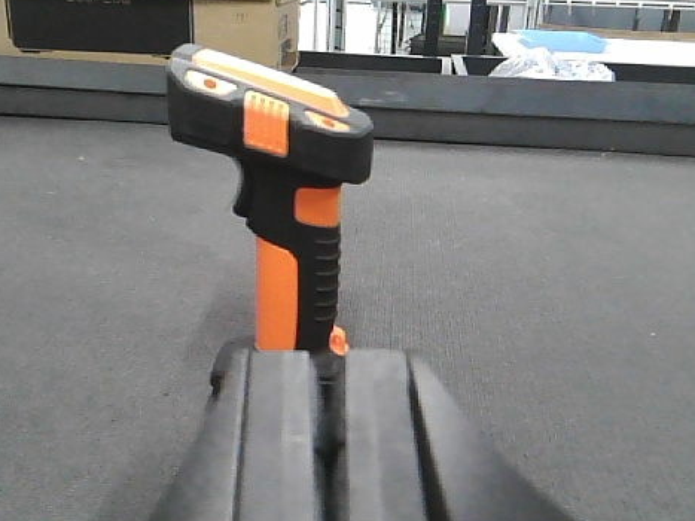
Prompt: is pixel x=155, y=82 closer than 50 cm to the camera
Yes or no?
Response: no

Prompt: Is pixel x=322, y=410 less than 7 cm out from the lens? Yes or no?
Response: no

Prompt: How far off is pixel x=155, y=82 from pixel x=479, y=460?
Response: approximately 92.8 cm

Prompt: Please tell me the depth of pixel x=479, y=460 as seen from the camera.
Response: approximately 8.9 cm

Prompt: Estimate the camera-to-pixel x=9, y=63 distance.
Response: approximately 94.9 cm

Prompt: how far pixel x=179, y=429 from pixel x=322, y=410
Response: approximately 30.5 cm

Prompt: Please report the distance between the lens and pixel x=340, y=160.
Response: approximately 33.9 cm

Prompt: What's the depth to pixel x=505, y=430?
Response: approximately 39.5 cm

